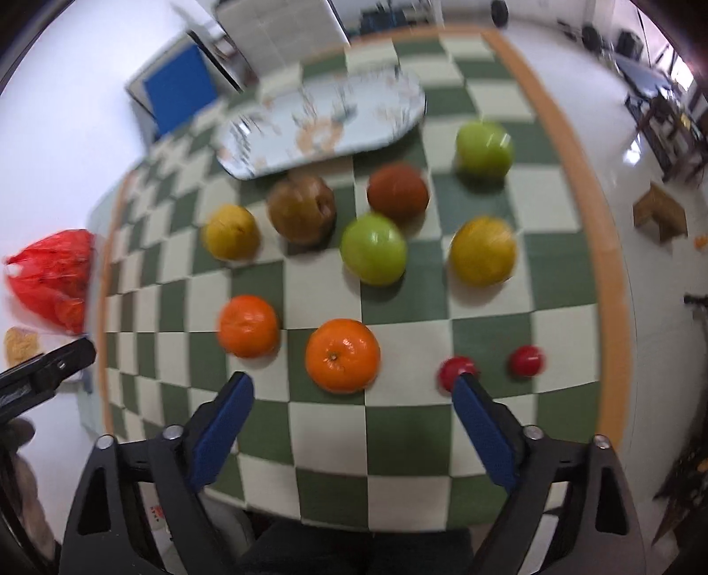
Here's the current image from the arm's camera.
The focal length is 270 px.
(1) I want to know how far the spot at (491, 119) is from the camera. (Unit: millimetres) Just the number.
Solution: 232
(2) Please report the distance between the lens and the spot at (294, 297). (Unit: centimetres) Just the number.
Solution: 27.0
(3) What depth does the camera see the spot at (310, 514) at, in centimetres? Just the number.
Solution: 23.6
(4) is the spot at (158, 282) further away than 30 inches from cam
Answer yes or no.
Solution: No
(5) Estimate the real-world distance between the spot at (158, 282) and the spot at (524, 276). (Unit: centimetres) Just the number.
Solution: 47.0
